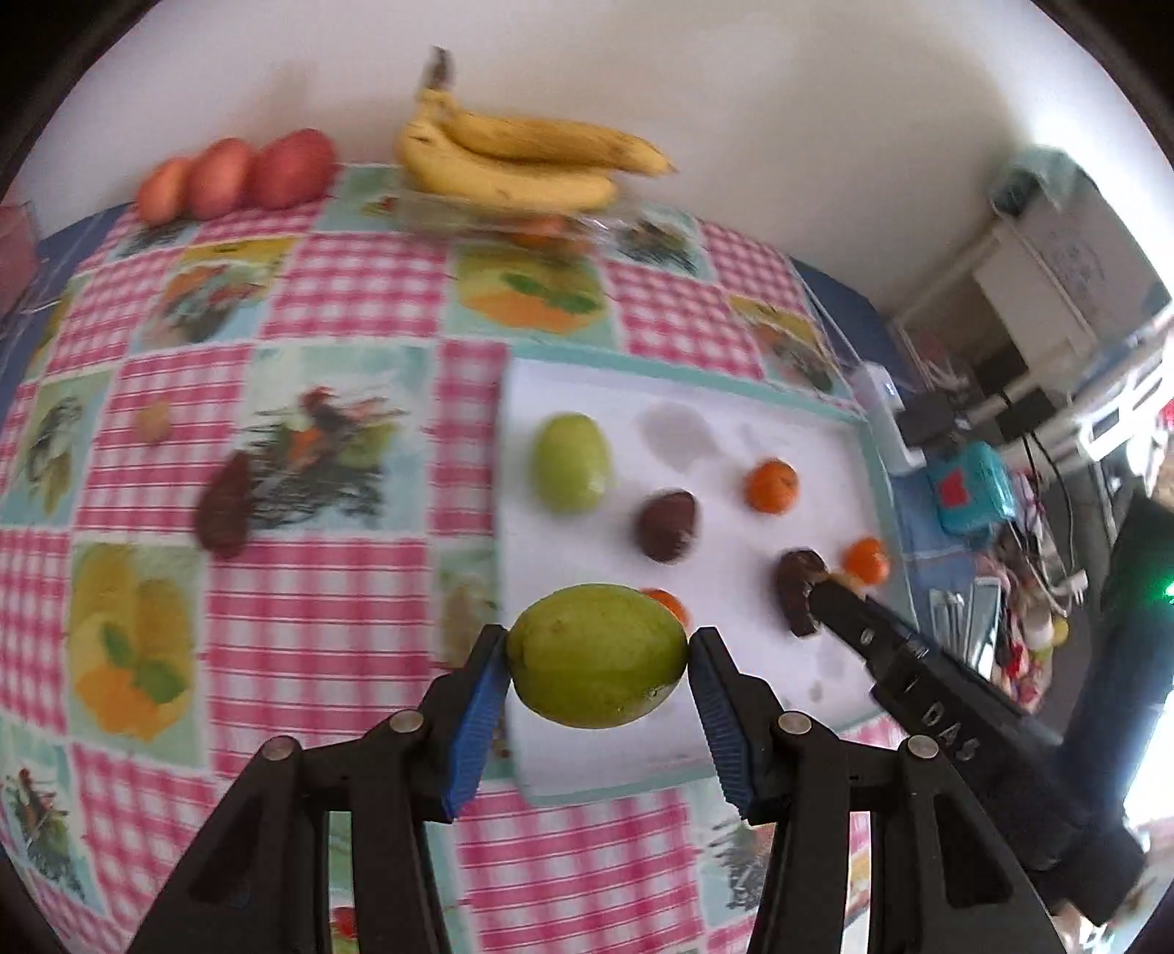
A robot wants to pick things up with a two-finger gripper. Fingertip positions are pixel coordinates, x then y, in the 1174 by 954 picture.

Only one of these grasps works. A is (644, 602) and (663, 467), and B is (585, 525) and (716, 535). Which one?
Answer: A

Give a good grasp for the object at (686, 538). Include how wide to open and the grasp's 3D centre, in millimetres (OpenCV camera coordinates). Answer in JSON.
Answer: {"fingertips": [[614, 487], [699, 580]], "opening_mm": 71, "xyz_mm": [35, 10, 249]}

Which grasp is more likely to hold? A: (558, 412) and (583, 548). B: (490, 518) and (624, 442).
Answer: A

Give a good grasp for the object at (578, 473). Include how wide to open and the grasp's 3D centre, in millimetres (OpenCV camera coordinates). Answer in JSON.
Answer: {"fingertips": [[544, 404], [583, 558]], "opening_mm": 89, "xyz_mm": [-17, -21, 235]}

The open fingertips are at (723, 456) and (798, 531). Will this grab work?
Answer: Yes

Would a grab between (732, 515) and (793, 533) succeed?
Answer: No

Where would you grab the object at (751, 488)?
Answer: [[741, 457], [784, 531]]

